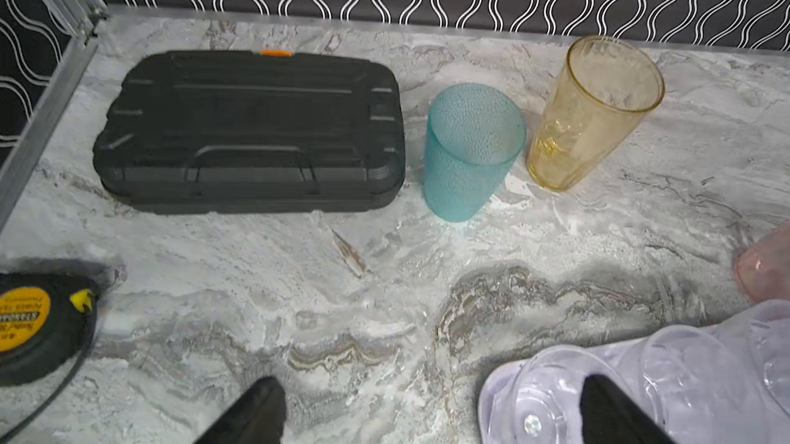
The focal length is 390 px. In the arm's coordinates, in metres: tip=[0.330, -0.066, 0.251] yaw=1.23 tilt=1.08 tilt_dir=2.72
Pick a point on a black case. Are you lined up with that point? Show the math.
Black case: at (231, 131)
Going straight down, the gripper lands at: (385, 442)
Offset right in the picture ≈ -0.147 m
Offset up in the picture ≈ 0.203 m
Picture right, in the arm's axes = (cos(yaw), sin(yaw)) = (cos(1.23), sin(1.23)) = (0.334, 0.942)
Picture up, in the arm's axes = (-sin(yaw), cos(yaw)) = (-0.942, 0.334)
Move = offset right × picture right + offset up × picture up = -0.147 × (0.334, 0.942) + 0.203 × (-0.942, 0.334) = (-0.240, -0.071) m
Target = tip + move = (0.330, -0.066) + (-0.240, -0.071) = (0.090, -0.137) m
Distance to move = √((-0.240)² + (-0.071)²) = 0.250 m
Lined up (within 0.02 m)? 0.250 ≥ 0.02, so no
